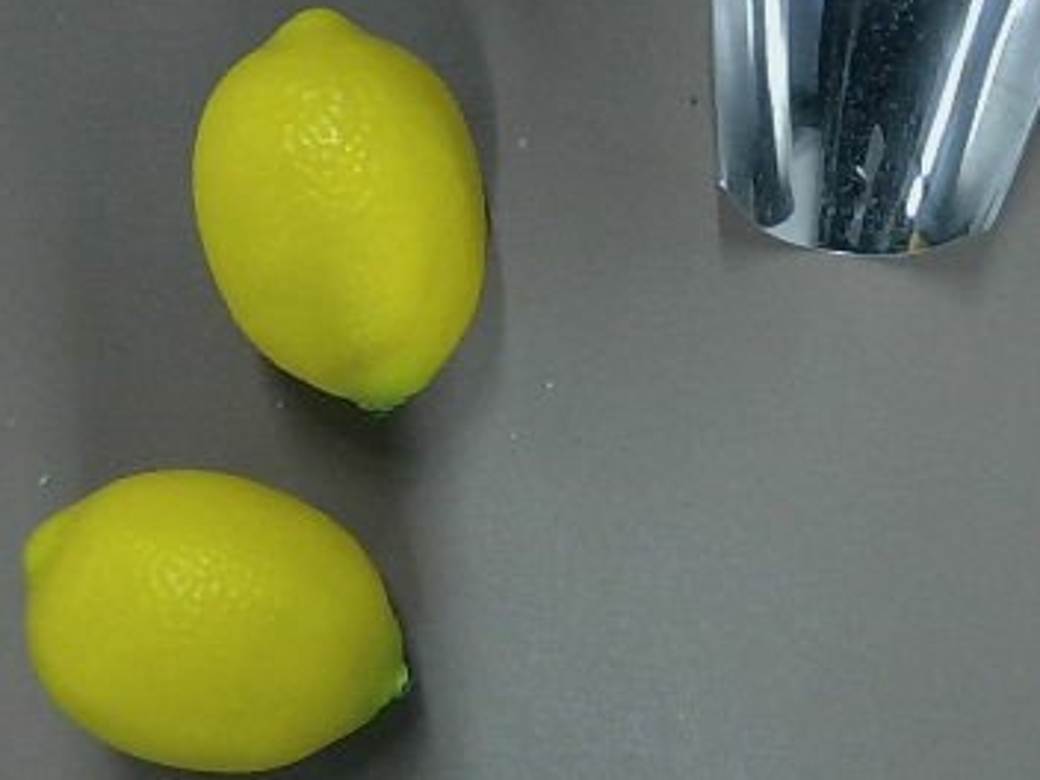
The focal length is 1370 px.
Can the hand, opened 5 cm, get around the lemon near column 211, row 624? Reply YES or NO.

NO

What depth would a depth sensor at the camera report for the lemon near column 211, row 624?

30.8 cm

